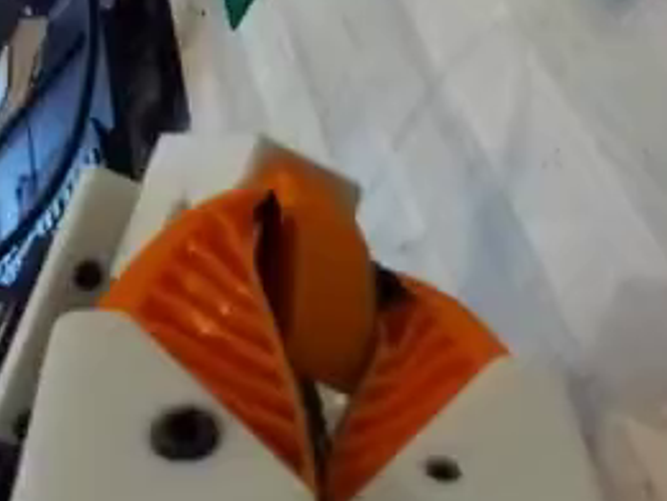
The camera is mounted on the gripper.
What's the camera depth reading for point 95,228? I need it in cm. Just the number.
23.3
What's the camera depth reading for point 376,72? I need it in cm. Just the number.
49.9
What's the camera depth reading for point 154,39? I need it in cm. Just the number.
84.0
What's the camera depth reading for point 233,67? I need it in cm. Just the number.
67.2
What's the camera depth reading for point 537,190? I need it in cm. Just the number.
37.5
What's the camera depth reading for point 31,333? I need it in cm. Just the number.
22.8
